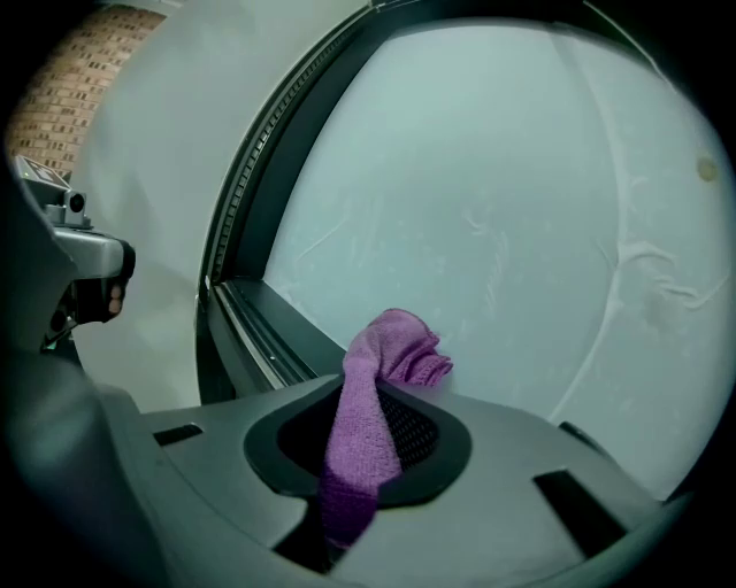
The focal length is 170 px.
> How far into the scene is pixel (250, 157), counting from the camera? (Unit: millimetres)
About 176 mm.
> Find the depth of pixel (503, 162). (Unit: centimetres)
About 10.4 cm.
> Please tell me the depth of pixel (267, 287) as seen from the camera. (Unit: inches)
About 9.9 in.
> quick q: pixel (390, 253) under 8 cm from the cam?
No.
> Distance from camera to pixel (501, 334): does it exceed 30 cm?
No.
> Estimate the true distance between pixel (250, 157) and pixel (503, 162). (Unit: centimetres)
About 29.7 cm.
